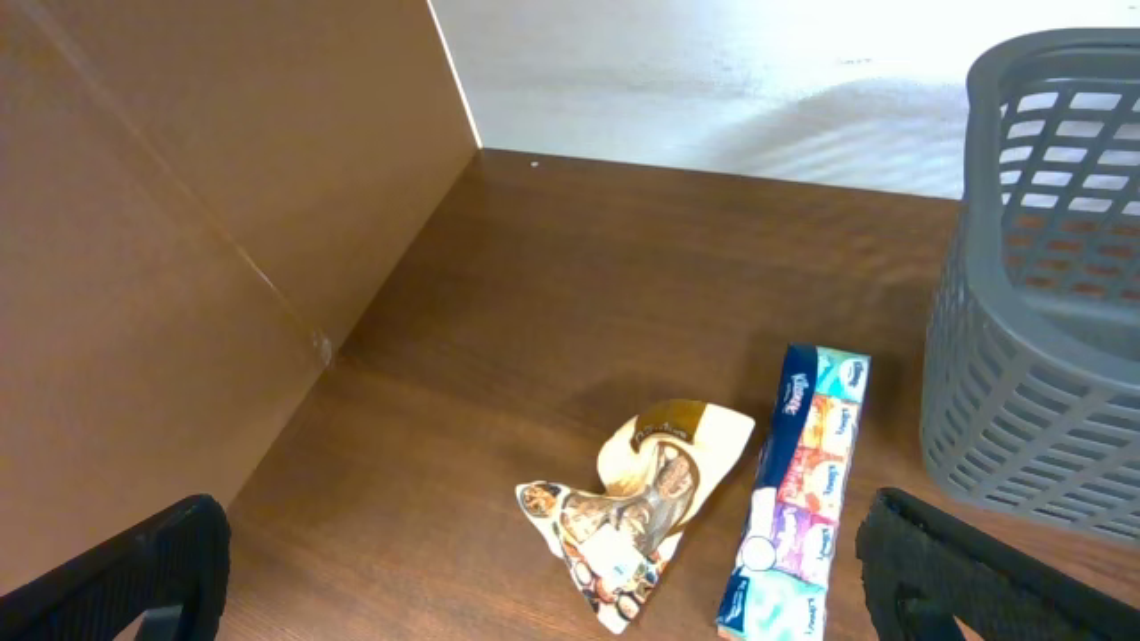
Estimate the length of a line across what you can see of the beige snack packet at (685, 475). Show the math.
Real size ≈ 20.2 cm
Edges: (565, 561), (752, 428)
Size in the image = √((752 - 565)² + (561 - 428)²) = 229 px
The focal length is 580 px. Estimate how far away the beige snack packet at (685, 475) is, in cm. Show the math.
Distance = focal length × real size / size in the image = 580 × 20.2 / 229 = 51.2 cm
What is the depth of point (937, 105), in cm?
61.5
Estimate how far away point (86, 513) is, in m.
0.49
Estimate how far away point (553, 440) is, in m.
0.60
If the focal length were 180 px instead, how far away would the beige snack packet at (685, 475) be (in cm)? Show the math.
Distance = focal length × real size / size in the image = 180 × 20.2 / 229 = 15.9 cm
